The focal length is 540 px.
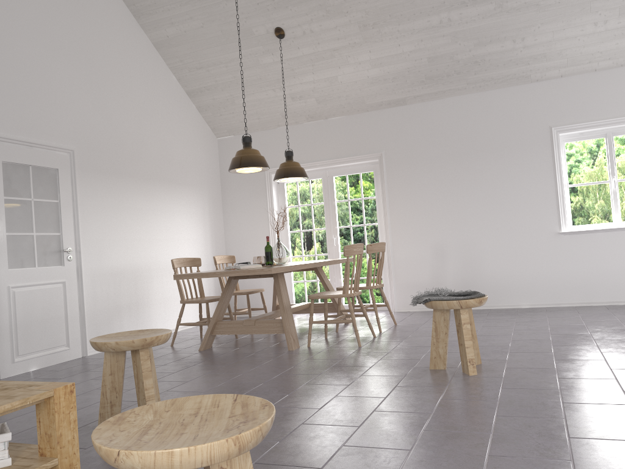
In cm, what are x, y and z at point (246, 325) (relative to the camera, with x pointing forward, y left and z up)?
(512, 63, -86)

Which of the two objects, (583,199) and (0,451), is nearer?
(0,451)

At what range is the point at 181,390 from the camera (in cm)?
362

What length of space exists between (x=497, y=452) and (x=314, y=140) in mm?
5739

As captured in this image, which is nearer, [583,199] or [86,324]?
[86,324]

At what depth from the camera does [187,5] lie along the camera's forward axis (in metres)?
6.25

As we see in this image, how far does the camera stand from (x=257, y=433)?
1207mm

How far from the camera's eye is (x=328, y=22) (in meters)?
6.14

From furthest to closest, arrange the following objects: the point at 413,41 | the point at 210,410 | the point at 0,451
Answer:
the point at 413,41, the point at 0,451, the point at 210,410

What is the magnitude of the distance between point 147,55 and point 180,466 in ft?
21.0

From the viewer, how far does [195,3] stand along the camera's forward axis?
6.20 m

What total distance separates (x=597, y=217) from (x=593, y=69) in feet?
5.53

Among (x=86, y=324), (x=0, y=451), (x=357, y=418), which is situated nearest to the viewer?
(x=0, y=451)

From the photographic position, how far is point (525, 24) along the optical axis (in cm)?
579

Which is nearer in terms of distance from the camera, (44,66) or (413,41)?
(44,66)

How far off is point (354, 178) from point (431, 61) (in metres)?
1.85

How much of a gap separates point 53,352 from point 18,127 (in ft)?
6.78

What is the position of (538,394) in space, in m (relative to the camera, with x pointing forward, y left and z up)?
(2.91, -1.21, -0.86)

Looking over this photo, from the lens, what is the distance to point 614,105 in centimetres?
606

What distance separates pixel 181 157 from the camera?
7142 millimetres

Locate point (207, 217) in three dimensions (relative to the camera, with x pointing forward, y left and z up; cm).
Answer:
(760, 147, 24)

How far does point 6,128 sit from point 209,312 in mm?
2476

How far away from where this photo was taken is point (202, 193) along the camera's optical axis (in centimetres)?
754
